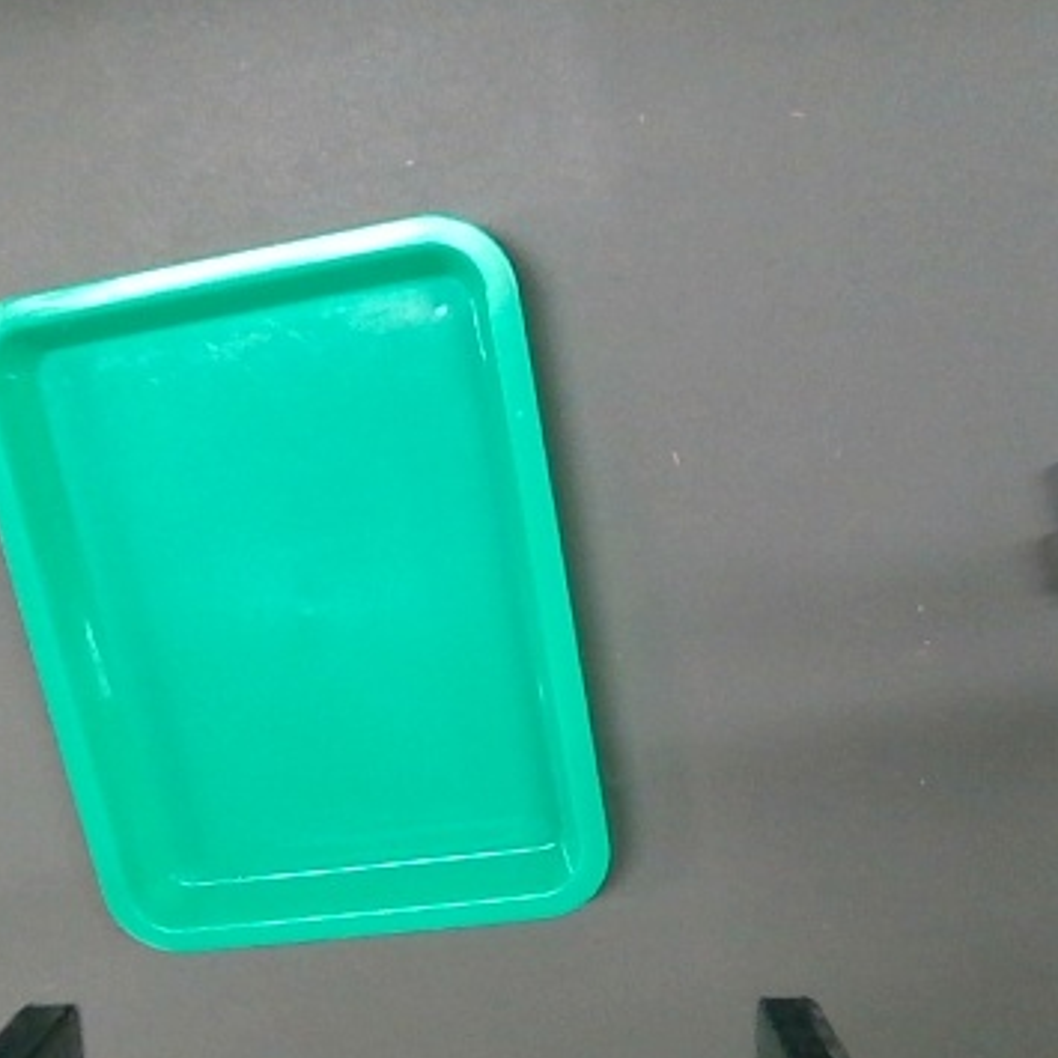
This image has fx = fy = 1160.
Measuring x from the photo's centre, increasing to the right, is the tray at pixel column 296, row 600's horizontal error positive or negative?
Answer:
negative
Does the right half of the photo contain more or less of the tray at pixel column 296, row 600 than the left half?
Answer:
less
